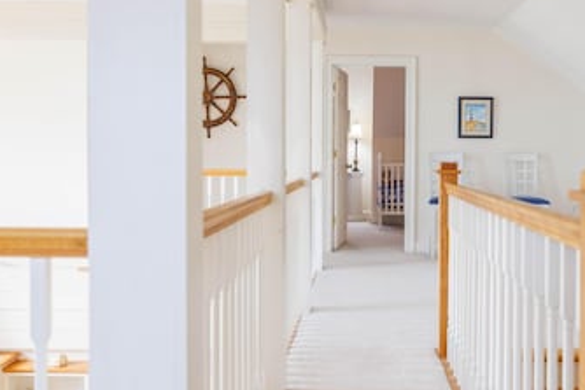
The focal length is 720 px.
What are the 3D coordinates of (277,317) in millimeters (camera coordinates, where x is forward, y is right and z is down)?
(3103, -58, 520)

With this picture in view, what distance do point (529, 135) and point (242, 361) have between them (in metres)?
5.64

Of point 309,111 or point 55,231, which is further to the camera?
point 309,111

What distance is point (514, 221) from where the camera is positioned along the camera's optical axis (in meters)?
1.97

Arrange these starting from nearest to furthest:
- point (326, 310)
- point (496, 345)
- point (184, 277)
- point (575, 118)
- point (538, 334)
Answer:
point (184, 277) < point (538, 334) < point (496, 345) < point (326, 310) < point (575, 118)

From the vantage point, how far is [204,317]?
1.64 metres

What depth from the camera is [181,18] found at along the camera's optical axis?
1323 mm

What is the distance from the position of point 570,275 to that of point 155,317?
2.90 feet

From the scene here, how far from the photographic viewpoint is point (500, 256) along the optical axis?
227 centimetres

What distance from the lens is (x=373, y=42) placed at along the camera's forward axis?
23.9 feet

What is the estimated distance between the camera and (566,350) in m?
1.52

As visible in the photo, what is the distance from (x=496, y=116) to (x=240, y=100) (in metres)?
2.65

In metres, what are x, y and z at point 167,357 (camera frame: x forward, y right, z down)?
(1.37, -0.23, 0.30)

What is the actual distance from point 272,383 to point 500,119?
505 cm

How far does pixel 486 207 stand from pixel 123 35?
1510 millimetres

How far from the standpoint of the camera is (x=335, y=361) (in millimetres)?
3613

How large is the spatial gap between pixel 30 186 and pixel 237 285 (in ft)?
15.0

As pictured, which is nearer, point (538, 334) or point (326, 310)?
point (538, 334)

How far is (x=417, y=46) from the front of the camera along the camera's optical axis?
7297 millimetres

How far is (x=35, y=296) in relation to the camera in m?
1.46

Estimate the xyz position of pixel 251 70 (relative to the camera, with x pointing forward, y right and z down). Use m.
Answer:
(3.13, -0.17, -0.54)

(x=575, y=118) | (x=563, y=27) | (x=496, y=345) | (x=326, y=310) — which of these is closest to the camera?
(x=496, y=345)

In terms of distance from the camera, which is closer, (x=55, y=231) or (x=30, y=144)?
(x=55, y=231)
